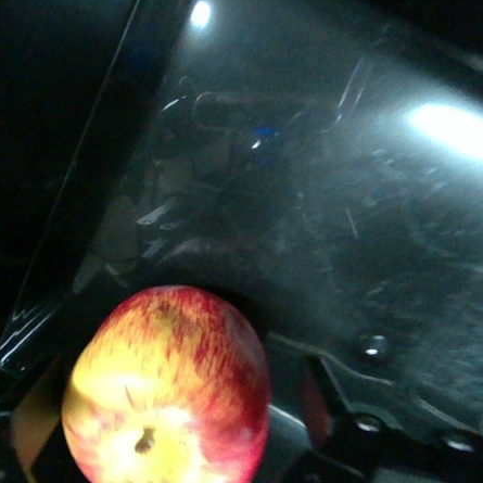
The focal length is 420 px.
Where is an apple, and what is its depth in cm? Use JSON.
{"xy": [167, 391], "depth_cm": 11.6}
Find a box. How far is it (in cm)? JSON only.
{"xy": [465, 137], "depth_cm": 15.2}
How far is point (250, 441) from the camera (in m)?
0.120
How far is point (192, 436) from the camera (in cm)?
11.5
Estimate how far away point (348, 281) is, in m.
0.172
